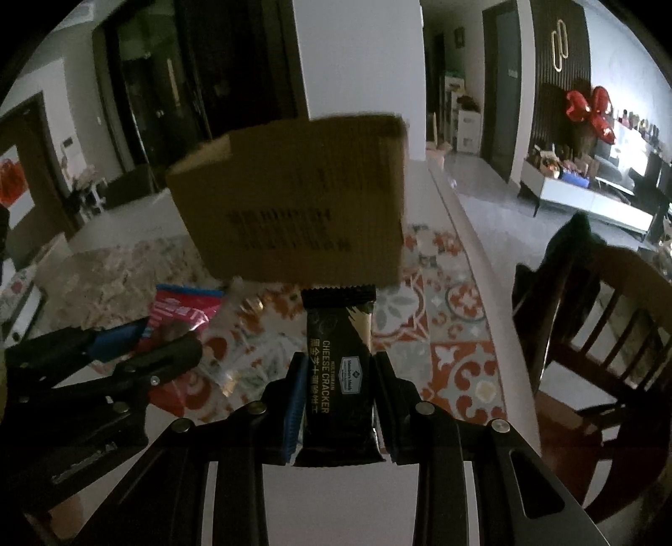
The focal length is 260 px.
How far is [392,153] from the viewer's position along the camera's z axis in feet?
0.535

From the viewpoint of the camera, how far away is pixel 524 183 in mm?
1723

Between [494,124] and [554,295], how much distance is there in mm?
3172

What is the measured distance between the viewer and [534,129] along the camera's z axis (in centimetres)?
140.9

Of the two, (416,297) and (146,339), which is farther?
(416,297)

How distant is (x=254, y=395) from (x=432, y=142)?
1.780m

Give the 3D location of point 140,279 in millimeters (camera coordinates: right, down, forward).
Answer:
(-330, -16, 336)

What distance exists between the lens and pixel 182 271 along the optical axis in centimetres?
33.4

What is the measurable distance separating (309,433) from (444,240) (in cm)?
29.4

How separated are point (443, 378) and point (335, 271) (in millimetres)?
145

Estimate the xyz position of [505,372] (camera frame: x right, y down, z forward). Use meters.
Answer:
(0.144, 0.072, 0.185)

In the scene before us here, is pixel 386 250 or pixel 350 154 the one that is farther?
pixel 386 250

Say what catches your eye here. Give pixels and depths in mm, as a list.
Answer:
- black cheese cracker packet [338,370]: 108 mm

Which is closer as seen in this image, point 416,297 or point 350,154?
point 350,154

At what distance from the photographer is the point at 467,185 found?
2.056 metres

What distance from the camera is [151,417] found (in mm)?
180

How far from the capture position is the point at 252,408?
0.075 metres

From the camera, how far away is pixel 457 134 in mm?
2648
